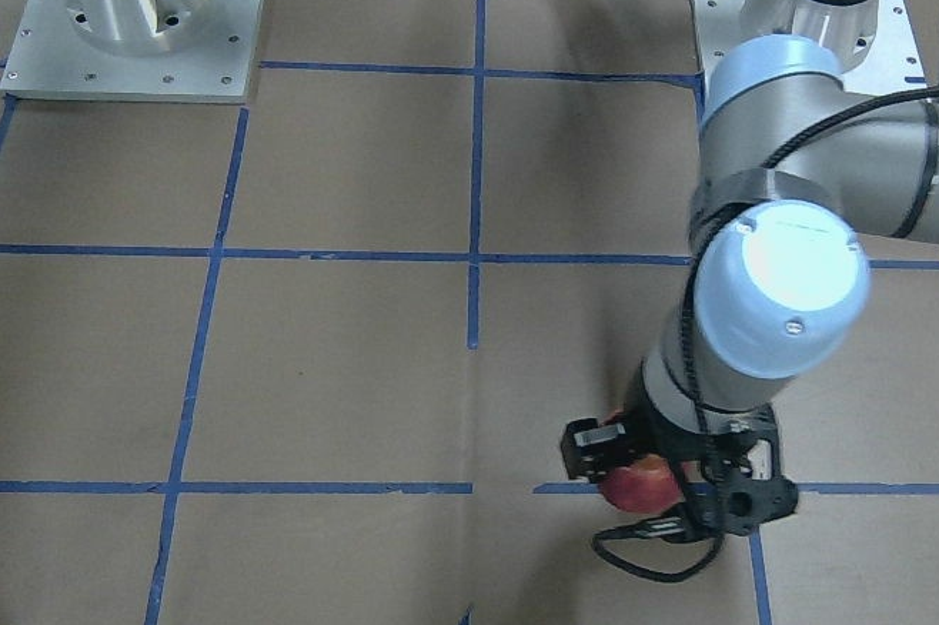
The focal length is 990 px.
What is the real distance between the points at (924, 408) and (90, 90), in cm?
89.5
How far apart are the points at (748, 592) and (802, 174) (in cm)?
43.2
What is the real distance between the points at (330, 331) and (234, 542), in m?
0.21
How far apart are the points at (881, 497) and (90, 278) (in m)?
0.75
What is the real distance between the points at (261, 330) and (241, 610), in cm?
26.0
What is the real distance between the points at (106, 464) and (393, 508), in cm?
24.9
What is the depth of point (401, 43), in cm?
110.9
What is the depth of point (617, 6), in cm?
114.6
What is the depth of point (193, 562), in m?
0.81
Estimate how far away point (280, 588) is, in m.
0.80
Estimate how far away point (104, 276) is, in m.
0.94
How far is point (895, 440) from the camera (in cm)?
89.9
